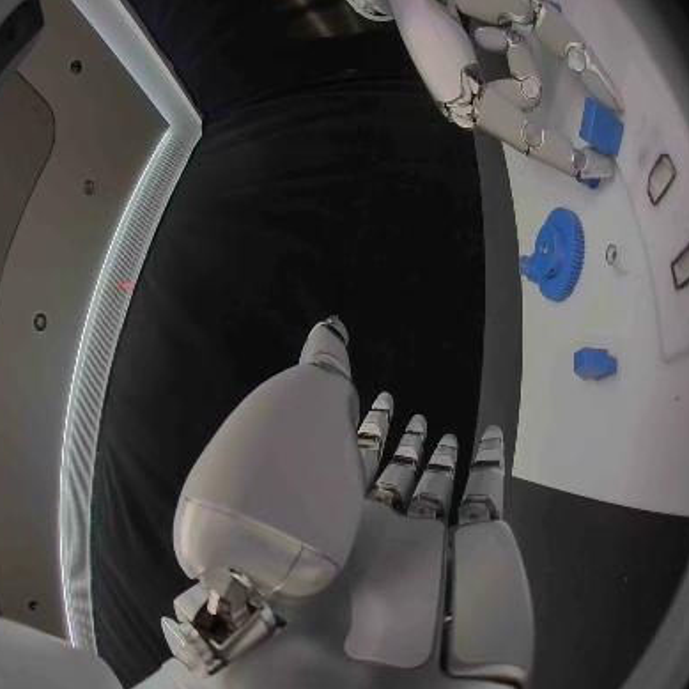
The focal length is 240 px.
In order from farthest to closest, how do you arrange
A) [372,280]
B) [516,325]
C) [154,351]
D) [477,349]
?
[154,351] → [372,280] → [477,349] → [516,325]

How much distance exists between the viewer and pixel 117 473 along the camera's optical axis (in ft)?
2.401

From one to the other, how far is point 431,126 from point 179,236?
49.15 inches

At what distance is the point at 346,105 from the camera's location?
0.952 metres

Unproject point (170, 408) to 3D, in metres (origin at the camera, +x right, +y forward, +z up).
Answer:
(-0.649, 0.738, -0.191)

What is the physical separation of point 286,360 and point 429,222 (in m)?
0.544

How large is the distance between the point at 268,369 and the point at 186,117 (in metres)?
1.773

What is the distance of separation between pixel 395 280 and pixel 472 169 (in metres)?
0.468

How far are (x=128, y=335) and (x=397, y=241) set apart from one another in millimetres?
1327

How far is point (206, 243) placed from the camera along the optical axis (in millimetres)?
921

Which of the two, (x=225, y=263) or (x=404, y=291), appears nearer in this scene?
(x=404, y=291)

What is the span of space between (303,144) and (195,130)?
3.701 feet

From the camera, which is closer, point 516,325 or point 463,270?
point 516,325

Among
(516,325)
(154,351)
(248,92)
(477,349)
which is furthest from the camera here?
(248,92)

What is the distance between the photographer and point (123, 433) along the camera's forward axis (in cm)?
78.0

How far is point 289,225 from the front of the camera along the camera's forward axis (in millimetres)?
809

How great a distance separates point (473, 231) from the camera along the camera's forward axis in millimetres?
639

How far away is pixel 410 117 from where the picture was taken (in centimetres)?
83.3

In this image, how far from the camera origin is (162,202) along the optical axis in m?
1.143

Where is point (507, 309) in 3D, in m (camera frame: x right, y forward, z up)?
(0.204, 0.262, 0.036)

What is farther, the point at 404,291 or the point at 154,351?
the point at 154,351

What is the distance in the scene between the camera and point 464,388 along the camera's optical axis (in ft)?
1.763

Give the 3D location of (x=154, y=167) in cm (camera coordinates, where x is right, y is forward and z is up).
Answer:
(-119.8, 108.3, 94.4)
